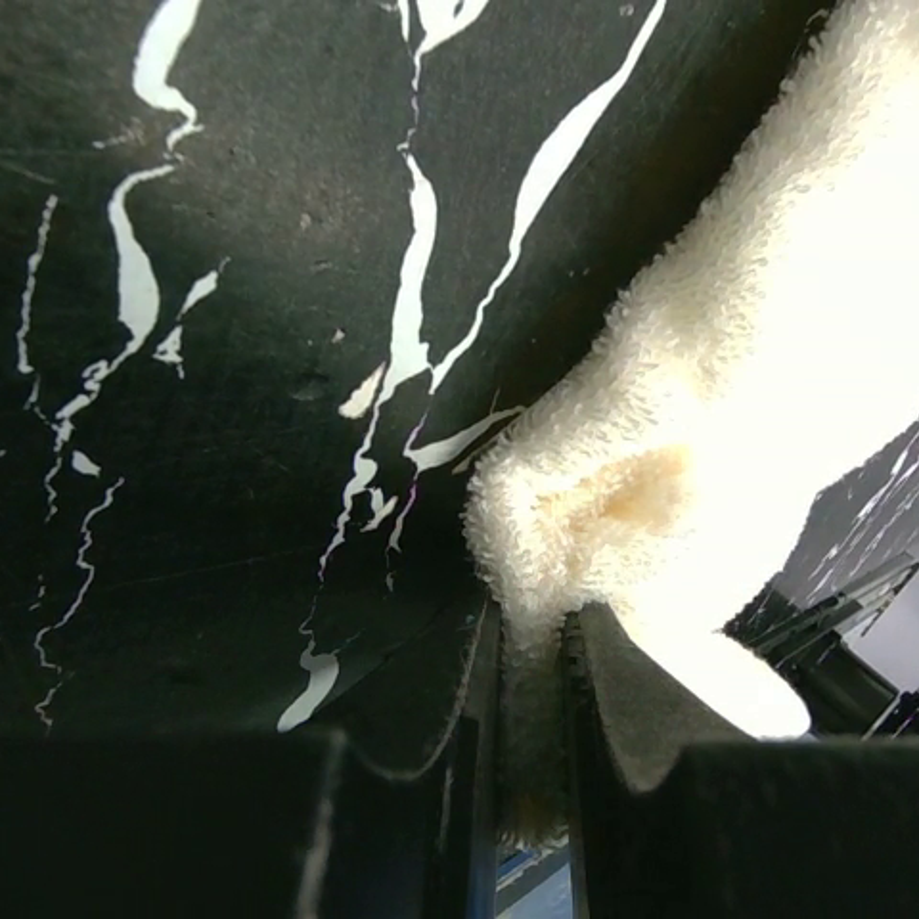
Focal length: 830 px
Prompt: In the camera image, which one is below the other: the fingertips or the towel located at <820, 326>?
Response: the fingertips

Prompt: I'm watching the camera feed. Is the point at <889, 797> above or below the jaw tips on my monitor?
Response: below

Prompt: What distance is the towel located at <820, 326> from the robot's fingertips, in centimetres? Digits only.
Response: 6.4

